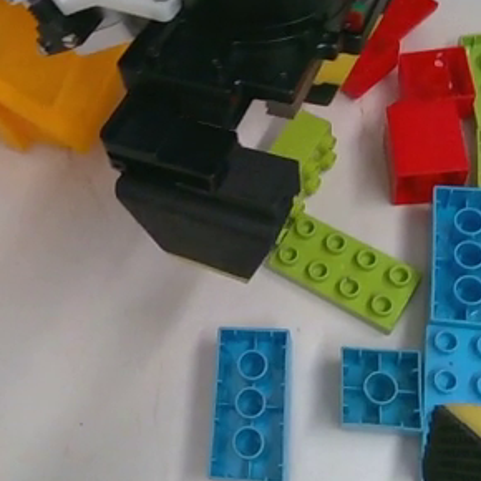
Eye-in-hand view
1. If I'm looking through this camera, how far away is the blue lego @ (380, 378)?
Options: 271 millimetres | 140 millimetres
271 millimetres
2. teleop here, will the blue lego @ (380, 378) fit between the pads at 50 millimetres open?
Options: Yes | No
Yes
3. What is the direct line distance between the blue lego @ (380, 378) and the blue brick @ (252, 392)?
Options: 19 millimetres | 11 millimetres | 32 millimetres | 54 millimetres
54 millimetres
